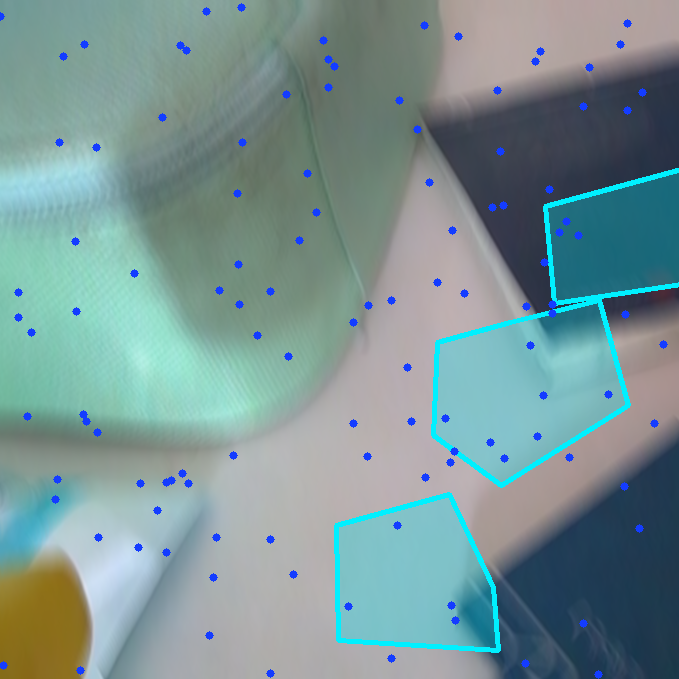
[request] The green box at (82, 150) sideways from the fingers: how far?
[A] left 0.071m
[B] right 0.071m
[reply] [A] left 0.071m
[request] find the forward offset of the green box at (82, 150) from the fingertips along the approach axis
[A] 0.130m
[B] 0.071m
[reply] [B] 0.071m
